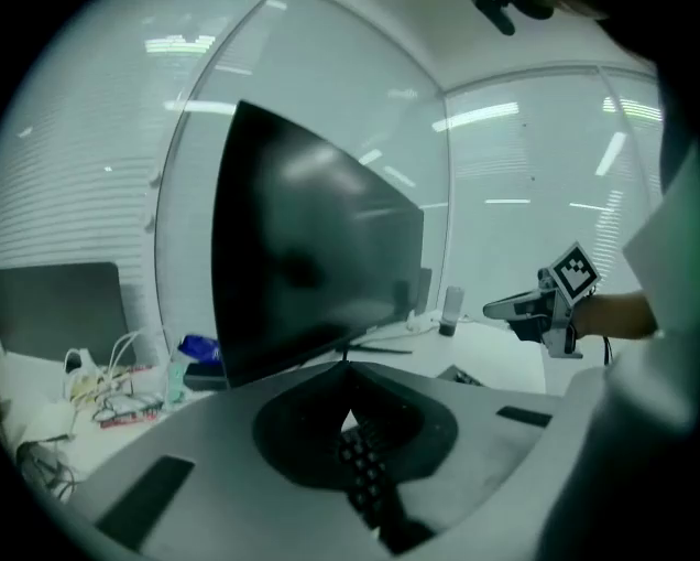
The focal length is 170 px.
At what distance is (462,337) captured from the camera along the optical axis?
0.597 meters

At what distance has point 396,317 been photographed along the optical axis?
494 millimetres

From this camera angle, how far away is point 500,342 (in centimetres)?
54.5

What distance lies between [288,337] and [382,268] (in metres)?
0.264

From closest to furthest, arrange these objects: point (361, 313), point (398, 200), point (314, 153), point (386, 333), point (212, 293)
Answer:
point (212, 293) < point (314, 153) < point (361, 313) < point (398, 200) < point (386, 333)

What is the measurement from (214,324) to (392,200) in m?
0.564

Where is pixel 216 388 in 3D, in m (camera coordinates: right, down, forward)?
(-0.241, 0.194, 0.219)

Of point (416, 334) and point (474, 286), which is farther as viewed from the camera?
point (474, 286)

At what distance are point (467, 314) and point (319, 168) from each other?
3.475 feet

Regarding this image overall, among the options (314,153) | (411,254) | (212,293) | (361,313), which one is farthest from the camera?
(411,254)

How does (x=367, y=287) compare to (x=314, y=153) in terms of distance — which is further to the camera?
(x=367, y=287)

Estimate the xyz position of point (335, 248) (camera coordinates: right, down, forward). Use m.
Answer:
(-0.025, -0.055, 0.280)

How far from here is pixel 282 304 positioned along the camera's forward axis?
221 mm

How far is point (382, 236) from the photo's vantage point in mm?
384

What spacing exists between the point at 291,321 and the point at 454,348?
57.1 cm

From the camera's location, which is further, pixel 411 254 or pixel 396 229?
pixel 411 254

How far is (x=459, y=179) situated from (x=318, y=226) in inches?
44.03

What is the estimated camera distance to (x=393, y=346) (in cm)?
51.7

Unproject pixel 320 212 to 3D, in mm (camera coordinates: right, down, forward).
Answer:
(-46, -107, 248)

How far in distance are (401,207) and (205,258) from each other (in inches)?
20.80

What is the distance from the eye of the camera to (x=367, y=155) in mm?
526

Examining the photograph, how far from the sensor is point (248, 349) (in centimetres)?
18.9

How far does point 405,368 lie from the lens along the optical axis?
0.409 metres
